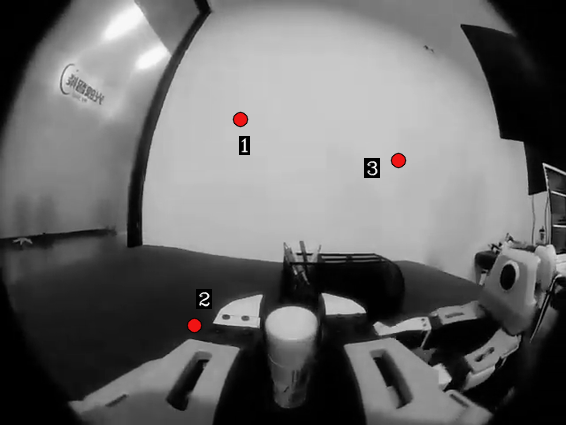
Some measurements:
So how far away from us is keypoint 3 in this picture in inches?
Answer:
About 27.3 inches.
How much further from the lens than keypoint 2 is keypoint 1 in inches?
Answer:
About 17.3 inches.
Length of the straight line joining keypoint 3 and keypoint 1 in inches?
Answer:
About 27.2 inches.
